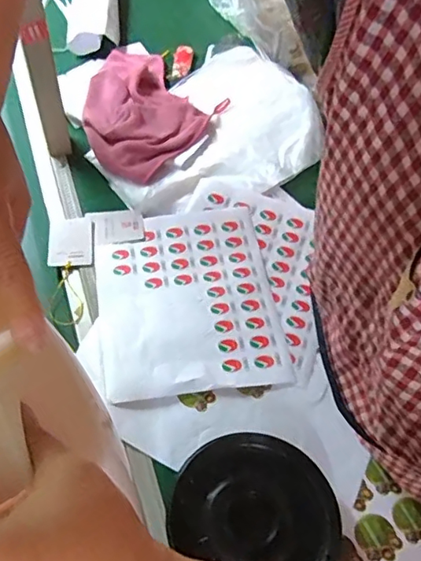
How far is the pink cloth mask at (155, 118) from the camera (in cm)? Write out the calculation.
Edge pixels: (93, 75), (198, 143)
Physical size ~ 16.6 cm
Size in pixels = sqrt((198 - 93)**2 + (143 - 75)**2) = 125 px
Focal length ~ 530 px
Distance from the camera = focal length * physical size / size in pixels = 530 * 16.6 / 125 = 70.4 cm
